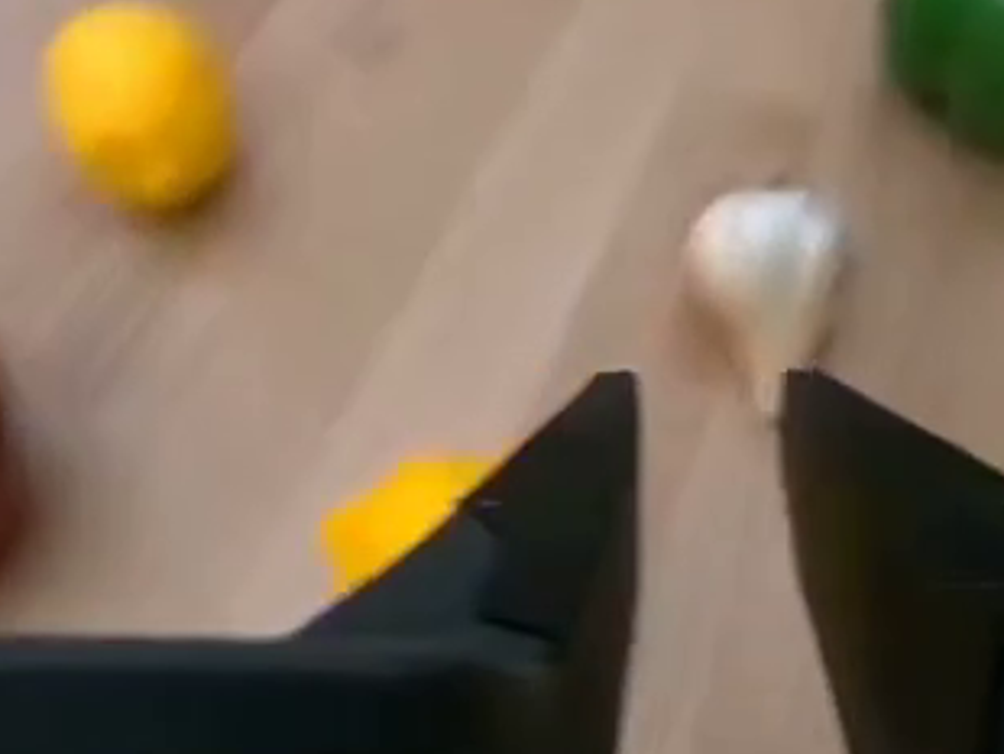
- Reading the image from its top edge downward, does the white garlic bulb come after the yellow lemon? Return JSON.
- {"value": "no"}
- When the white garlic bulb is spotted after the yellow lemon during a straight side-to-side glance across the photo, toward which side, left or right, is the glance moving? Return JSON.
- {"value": "right"}
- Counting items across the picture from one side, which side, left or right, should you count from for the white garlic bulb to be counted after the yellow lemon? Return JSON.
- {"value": "left"}
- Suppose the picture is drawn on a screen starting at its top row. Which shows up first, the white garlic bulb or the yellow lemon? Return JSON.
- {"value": "the white garlic bulb"}
